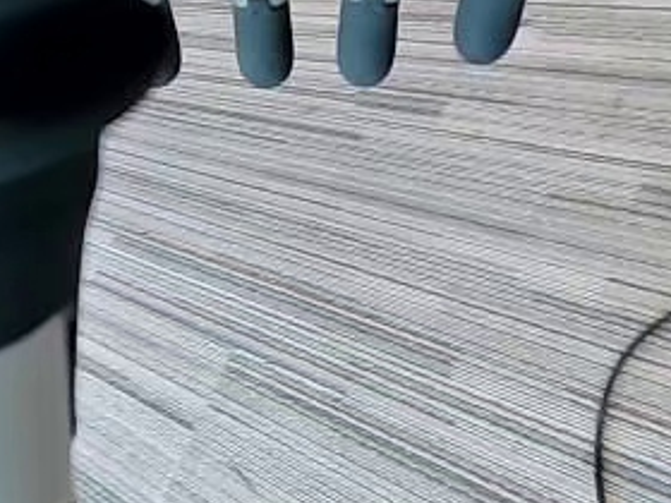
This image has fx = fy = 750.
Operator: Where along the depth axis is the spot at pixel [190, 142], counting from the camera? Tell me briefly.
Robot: About 0.957 metres from the camera.
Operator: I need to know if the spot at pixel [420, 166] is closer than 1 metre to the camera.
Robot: Yes.
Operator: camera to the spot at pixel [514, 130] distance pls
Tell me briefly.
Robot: Around 0.784 metres.
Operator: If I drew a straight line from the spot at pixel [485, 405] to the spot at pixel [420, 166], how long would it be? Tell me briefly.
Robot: Straight line: 0.257 metres.
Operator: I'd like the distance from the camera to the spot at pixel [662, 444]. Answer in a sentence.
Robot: It's about 0.625 metres away.
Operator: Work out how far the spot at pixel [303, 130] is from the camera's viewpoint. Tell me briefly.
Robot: 0.892 metres, roughly.
